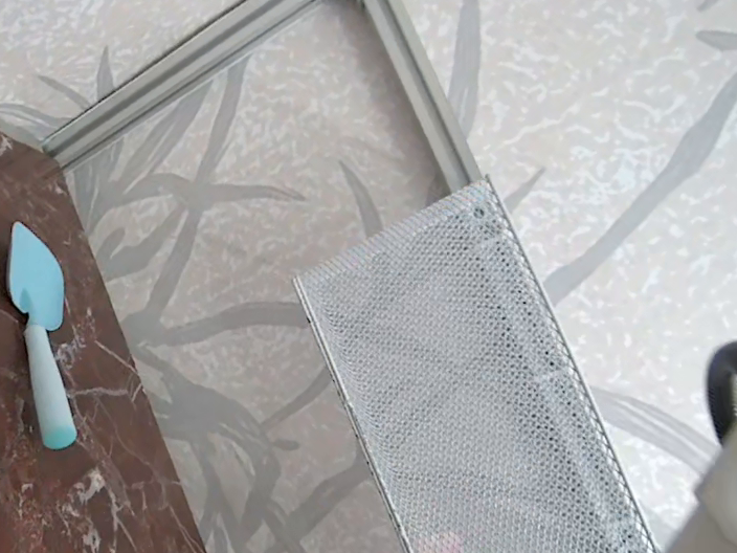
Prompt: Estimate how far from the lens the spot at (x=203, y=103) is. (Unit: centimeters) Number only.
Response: 79.7

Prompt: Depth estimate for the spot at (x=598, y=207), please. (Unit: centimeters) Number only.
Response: 76.4

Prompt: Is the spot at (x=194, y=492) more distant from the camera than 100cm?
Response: no

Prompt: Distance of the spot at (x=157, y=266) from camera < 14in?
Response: no

